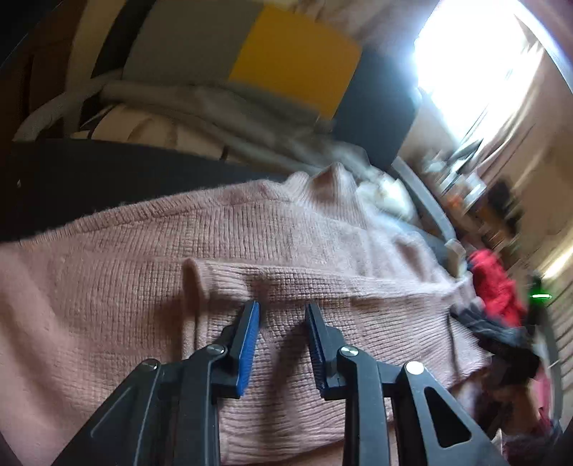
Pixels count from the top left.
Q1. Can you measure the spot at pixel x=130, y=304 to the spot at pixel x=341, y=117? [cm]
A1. 80.3 cm

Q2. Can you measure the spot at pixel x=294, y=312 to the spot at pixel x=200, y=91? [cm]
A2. 54.9 cm

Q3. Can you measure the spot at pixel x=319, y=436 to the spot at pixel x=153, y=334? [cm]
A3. 10.3 cm

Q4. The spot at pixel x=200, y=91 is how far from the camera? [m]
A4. 0.411 m

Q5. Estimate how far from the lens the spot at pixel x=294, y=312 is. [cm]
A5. 12.1 cm

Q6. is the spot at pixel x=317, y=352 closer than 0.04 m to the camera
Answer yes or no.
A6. no

